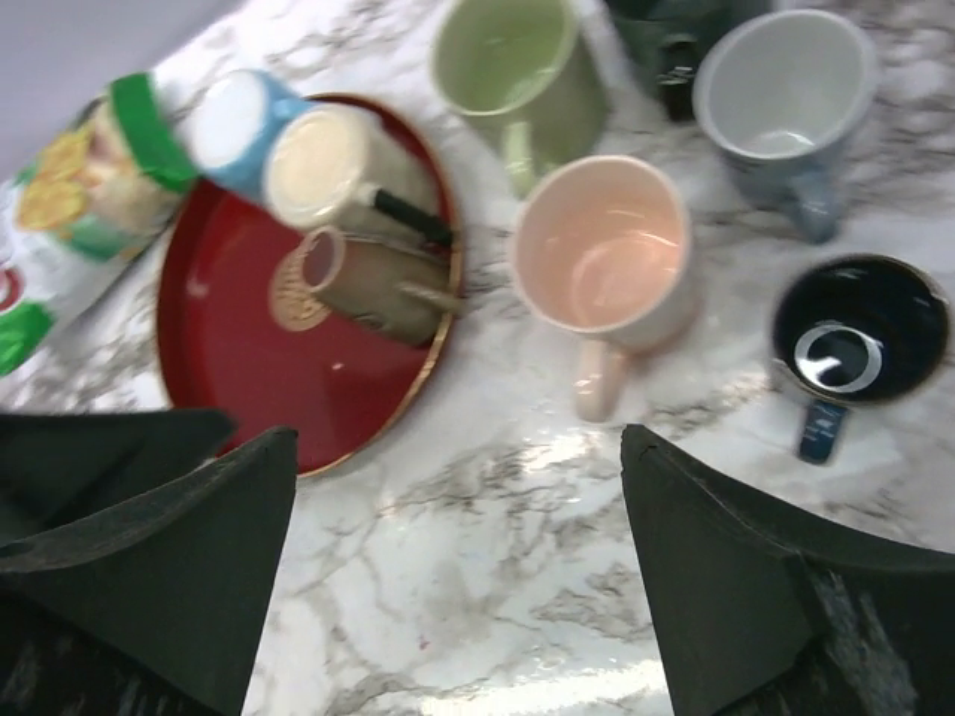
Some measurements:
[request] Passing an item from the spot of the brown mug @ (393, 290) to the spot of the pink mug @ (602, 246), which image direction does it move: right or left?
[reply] right
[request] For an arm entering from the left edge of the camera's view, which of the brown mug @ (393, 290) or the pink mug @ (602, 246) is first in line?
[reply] the brown mug
